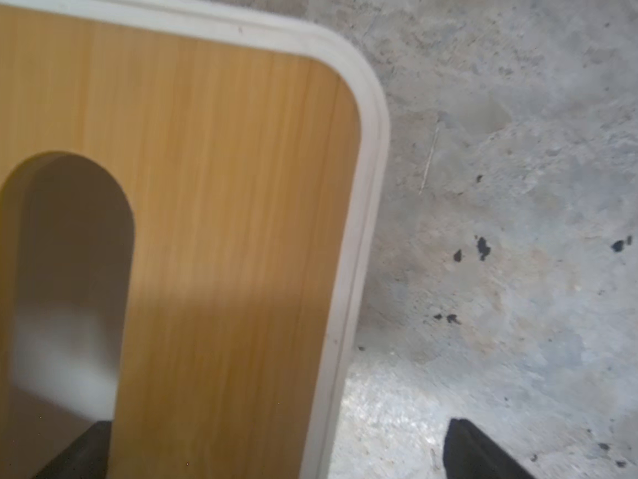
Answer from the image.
For the tool to point directly at the loose box at (230, 196), does it move up or down in the camera picture? Reply in plain English.

In the wrist camera image, pointing straight at the loose box at (230, 196) requires the gripper to move up.

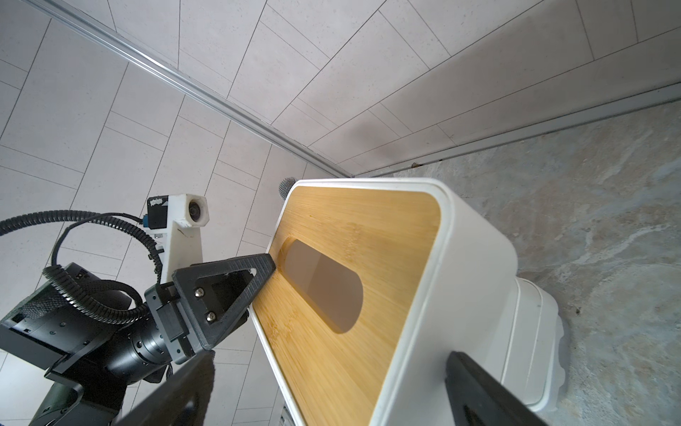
For the tool to point directly at the bamboo-topped tissue box at (369, 228), does it move up or down in the camera picture? Reply in plain English.

In the wrist camera image, pointing straight at the bamboo-topped tissue box at (369, 228) requires the gripper to move up.

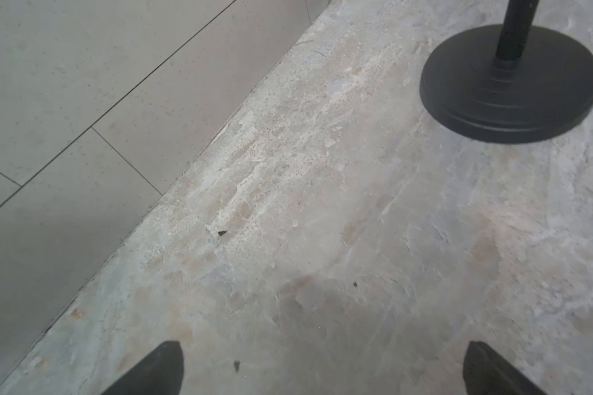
For the tool to point directly at the black microphone stand at (509, 86), does it move up or down in the camera picture? Reply in plain English.

In the wrist camera image, pointing straight at the black microphone stand at (509, 86) requires the gripper to move up.

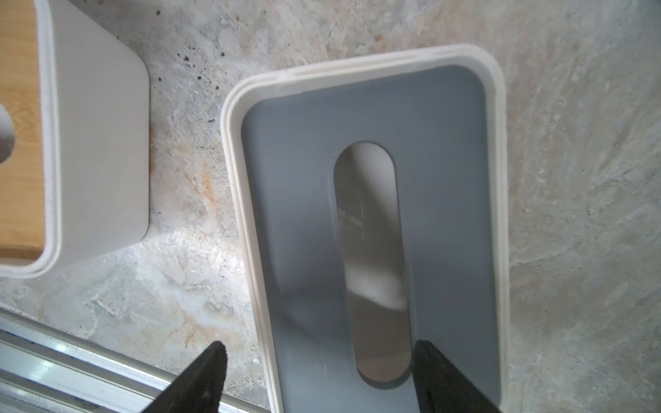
For the tool to point directly at the grey-lidded white rounded tissue box at (293, 179), does it move up or down in the camera picture? Reply in plain English.

In the wrist camera image, pointing straight at the grey-lidded white rounded tissue box at (293, 179) requires the gripper to move up.

